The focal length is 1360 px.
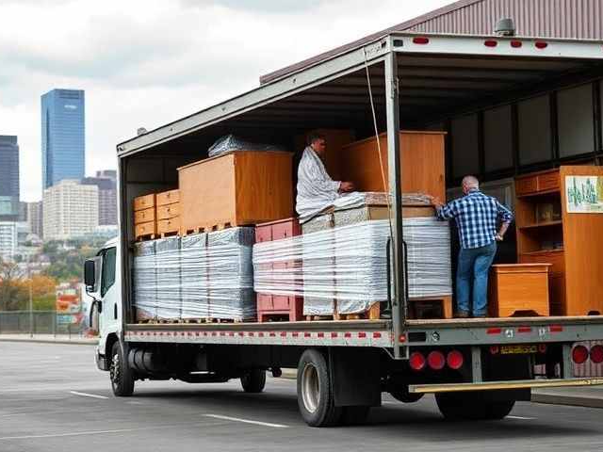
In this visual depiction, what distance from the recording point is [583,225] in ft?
45.1

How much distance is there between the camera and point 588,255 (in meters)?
13.8

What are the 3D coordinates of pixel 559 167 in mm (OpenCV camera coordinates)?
(2774, -634, 14598)

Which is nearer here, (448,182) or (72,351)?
(448,182)

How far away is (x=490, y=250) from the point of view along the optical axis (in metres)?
13.6

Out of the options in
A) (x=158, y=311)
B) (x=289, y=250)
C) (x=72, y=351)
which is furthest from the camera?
(x=72, y=351)

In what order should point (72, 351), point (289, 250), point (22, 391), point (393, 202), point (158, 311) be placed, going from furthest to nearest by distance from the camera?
1. point (72, 351)
2. point (22, 391)
3. point (158, 311)
4. point (289, 250)
5. point (393, 202)

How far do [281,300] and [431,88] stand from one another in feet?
9.59

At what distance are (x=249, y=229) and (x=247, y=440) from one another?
10.6 ft

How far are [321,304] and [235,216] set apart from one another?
88.7 inches

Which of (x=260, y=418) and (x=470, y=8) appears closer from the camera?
(x=260, y=418)

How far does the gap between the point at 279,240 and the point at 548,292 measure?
3116mm

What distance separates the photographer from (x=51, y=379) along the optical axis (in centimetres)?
2743

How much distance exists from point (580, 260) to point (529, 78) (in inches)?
88.1

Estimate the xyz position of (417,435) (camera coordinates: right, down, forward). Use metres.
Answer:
(1.18, 2.13, 13.77)

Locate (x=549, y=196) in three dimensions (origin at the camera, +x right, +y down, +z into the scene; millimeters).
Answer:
(2665, -319, 14560)

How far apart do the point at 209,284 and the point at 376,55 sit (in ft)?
16.9

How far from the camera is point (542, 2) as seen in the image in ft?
77.4

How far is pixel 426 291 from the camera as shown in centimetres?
1324

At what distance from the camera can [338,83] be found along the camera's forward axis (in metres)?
14.4

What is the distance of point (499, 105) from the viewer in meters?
15.7

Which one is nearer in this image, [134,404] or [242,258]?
[242,258]

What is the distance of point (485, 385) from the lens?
13.0 m
